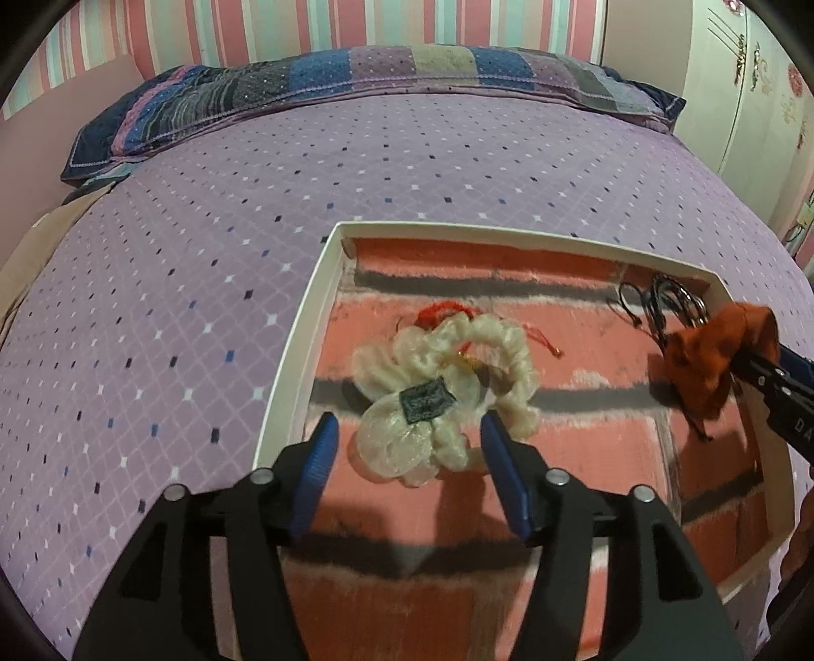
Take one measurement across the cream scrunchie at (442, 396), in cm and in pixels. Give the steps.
True size ≈ 6.7 cm
Opposite edges: (423, 330), (464, 470)
Size in the image = √((464 − 423)² + (470 − 330)²) = 146 px
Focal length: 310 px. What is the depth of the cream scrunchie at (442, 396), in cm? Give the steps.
Distance = focal length × true size / size in the image = 310 × 6.7 / 146 = 14.2 cm
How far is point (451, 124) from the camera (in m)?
0.424
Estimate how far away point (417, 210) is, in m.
0.254
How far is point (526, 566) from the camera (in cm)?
10.2
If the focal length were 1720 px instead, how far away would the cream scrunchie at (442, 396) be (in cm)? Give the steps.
Distance = focal length × true size / size in the image = 1720 × 6.7 / 146 = 78.9 cm
